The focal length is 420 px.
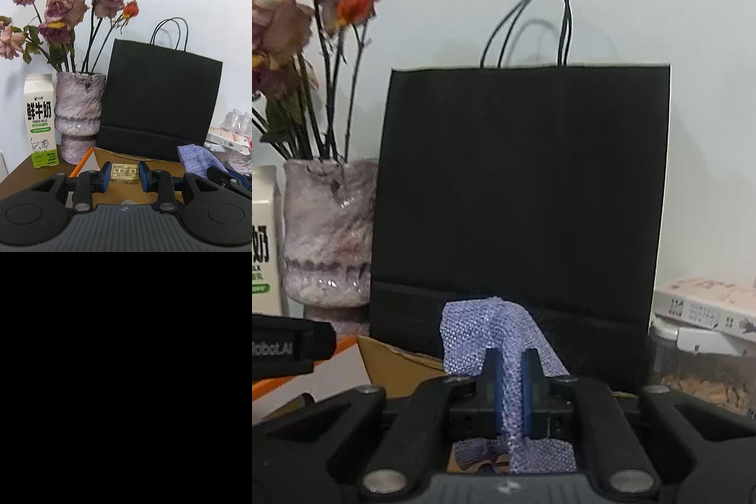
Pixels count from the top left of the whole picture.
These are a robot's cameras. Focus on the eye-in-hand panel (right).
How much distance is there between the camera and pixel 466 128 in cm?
33.4

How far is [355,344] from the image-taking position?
1.235 ft

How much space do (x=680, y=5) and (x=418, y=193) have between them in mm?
333

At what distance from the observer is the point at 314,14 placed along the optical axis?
0.973 feet

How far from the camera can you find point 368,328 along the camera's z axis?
0.420 m

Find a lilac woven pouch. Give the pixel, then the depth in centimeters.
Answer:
[493, 333], 17.1 centimeters

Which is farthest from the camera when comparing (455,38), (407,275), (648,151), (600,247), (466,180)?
(455,38)

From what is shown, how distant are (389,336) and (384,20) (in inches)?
14.99

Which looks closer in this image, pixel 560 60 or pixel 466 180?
pixel 466 180

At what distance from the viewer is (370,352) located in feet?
1.239

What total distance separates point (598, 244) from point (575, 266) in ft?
0.081

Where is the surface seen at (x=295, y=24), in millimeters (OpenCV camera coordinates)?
(-176, -192, 282)

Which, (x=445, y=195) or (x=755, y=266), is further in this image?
(x=755, y=266)

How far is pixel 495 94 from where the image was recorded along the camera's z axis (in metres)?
0.323

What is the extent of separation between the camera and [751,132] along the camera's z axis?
36.0 cm

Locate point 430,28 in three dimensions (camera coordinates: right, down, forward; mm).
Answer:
(-87, -263, 437)

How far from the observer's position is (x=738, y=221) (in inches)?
14.96

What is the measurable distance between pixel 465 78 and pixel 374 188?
0.137 metres
